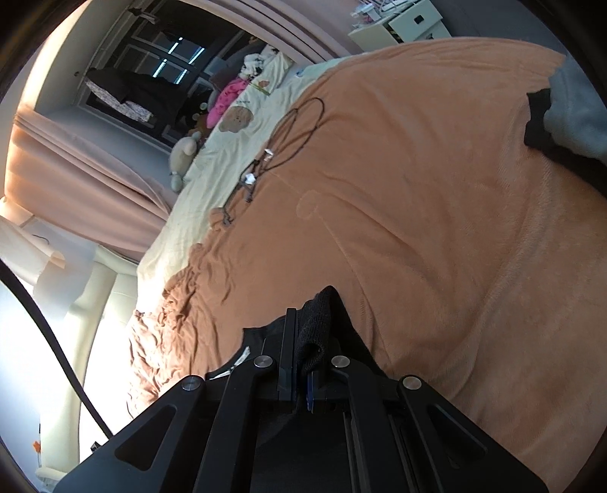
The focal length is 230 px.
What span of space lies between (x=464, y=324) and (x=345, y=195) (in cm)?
25.7

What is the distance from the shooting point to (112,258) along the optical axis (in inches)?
57.72

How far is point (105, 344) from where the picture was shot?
1.058m

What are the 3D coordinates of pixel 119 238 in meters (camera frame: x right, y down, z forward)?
(-1.328, -0.155, 1.418)

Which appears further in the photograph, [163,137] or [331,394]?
[163,137]

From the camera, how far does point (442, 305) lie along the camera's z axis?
0.196 metres

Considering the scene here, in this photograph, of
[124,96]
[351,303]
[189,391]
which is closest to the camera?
[189,391]

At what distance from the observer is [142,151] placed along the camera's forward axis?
56.63 inches

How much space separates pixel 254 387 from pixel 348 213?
31.1cm

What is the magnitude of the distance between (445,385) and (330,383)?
154 mm

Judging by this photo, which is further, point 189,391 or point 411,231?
point 411,231

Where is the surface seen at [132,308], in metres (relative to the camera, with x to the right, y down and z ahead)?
(-1.158, 0.338, 1.365)

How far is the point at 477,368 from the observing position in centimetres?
14.4

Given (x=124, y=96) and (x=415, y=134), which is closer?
(x=415, y=134)

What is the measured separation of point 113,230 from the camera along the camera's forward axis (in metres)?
1.363

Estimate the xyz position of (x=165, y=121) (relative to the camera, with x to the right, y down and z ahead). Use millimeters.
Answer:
(-971, -986, 1341)

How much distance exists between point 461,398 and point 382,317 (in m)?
0.123

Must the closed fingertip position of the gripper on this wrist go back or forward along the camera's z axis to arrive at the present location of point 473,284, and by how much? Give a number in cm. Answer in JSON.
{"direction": "forward", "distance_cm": 4.8}

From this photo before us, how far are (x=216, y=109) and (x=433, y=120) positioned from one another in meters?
1.489

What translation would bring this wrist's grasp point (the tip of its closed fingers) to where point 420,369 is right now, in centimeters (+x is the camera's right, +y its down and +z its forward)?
(10.8, 6.3, 5.6)

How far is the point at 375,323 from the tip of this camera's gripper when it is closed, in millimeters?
146

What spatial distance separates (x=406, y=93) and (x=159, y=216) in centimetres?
155.3

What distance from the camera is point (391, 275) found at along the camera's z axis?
259 mm

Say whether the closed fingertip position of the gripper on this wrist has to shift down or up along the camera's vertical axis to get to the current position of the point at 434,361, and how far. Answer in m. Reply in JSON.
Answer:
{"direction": "down", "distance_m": 0.054}

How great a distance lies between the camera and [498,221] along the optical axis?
17.1 centimetres

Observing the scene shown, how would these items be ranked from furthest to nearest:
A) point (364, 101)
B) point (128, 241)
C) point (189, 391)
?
point (128, 241) > point (364, 101) > point (189, 391)

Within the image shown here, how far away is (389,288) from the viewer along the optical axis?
253 millimetres
